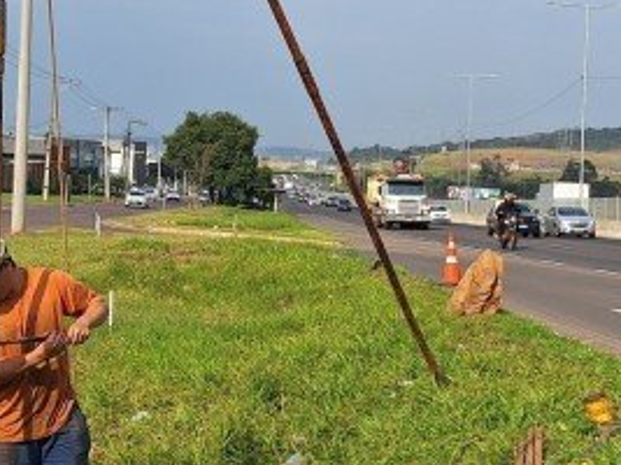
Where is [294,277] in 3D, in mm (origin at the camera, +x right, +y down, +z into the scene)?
(-236, 634, 22277)

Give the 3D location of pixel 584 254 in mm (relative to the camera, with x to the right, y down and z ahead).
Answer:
(7136, 555, 41543)

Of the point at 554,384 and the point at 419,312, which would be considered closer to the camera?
the point at 554,384

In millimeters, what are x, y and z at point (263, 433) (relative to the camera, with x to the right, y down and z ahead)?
(-287, 1218, 9645)

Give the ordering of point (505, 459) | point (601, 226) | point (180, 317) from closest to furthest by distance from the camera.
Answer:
point (505, 459) < point (180, 317) < point (601, 226)

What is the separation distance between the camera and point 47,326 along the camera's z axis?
21.5 ft

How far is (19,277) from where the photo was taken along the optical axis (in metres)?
6.57

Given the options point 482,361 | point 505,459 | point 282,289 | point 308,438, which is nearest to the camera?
point 505,459

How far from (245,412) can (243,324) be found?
19.7 ft

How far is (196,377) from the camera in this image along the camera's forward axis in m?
11.7

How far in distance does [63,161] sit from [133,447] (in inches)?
88.1

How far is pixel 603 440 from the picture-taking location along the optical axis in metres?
8.17

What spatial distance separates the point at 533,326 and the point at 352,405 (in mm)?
5044

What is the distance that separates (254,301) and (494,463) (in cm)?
1296

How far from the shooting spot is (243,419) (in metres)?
9.90

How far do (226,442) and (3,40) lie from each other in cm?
359

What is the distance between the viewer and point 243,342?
564 inches

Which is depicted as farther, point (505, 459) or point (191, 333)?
point (191, 333)

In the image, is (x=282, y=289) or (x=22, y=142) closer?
(x=282, y=289)

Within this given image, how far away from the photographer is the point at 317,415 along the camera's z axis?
9.98 m

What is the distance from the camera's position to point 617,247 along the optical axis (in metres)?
49.2

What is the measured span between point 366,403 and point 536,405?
1494 mm

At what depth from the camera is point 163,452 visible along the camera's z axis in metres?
9.03
